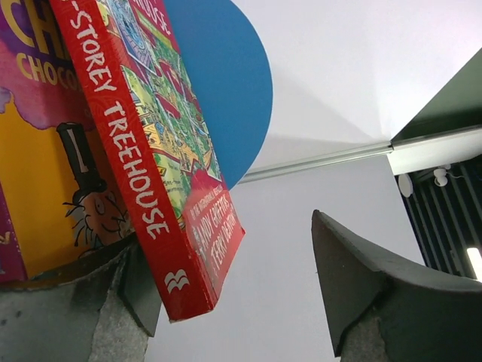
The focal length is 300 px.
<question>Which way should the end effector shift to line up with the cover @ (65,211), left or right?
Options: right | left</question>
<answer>left</answer>
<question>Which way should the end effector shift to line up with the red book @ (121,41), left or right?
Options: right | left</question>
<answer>left</answer>
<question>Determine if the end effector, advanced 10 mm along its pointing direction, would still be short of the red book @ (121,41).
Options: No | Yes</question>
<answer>Yes</answer>
